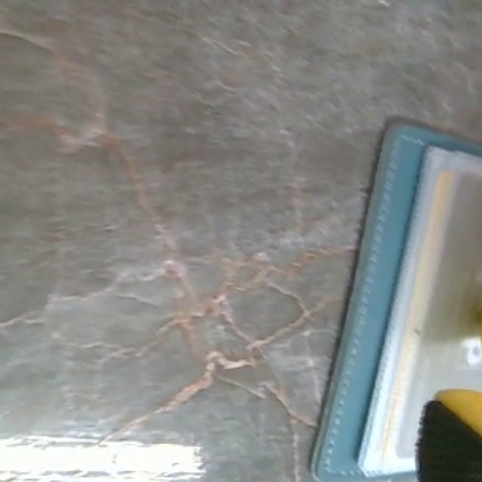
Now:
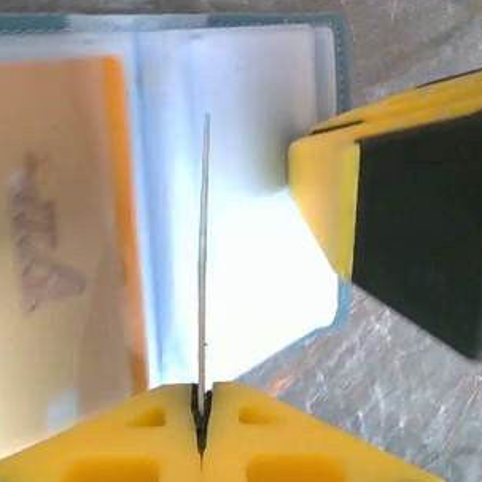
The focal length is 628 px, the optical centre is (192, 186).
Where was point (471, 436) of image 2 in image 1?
out of view
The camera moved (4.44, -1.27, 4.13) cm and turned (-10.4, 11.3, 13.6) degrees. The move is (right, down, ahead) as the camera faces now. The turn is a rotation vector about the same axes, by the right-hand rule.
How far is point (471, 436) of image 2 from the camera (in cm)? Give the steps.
Match in image 1: out of view, so can't triangulate
Estimated depth ≈ 31.8 cm
